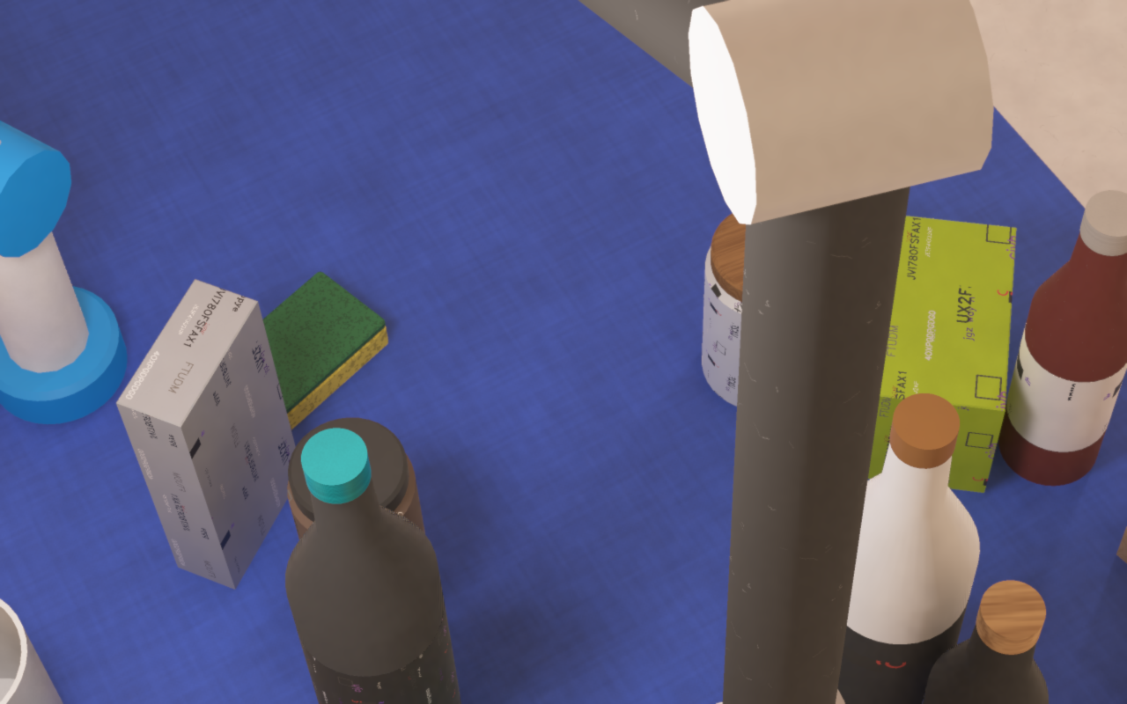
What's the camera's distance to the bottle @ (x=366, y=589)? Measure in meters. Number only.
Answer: 1.1
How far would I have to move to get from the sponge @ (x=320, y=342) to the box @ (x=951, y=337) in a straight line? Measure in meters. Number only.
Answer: 0.4
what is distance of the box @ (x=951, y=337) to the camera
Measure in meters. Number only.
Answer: 1.3
